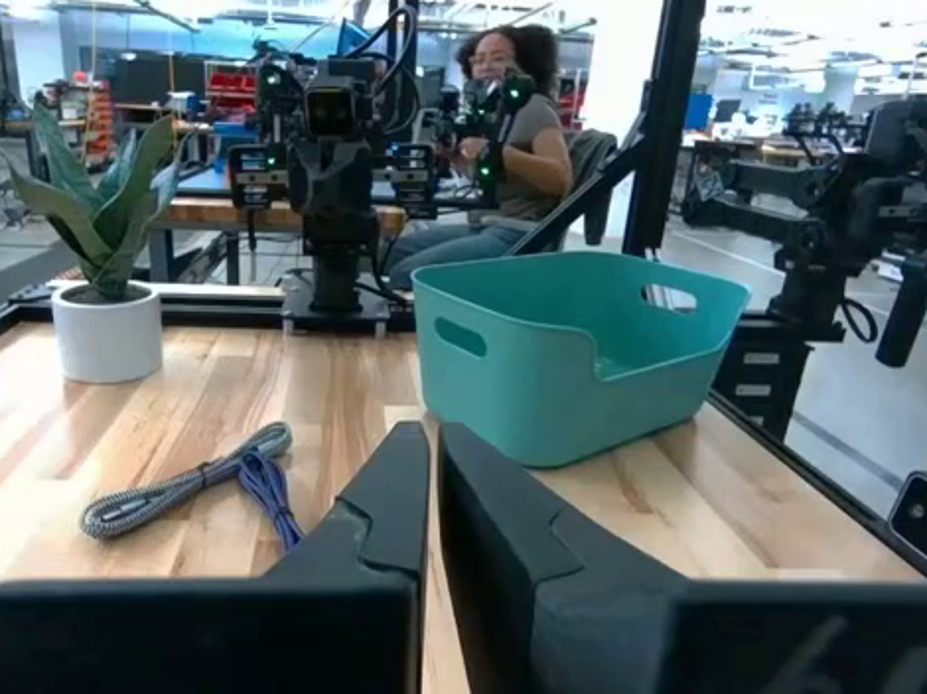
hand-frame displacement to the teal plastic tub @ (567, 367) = right 0.112 meters; down 0.111 meters; forward 0.315 meters
